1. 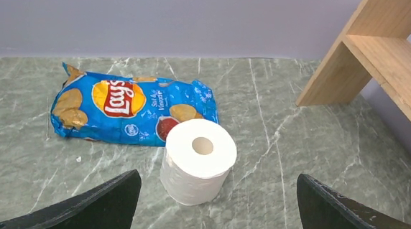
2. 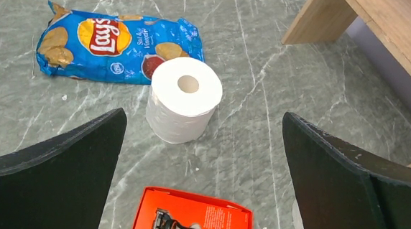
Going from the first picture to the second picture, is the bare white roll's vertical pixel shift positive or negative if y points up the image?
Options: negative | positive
positive

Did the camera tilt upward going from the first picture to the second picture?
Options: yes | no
no

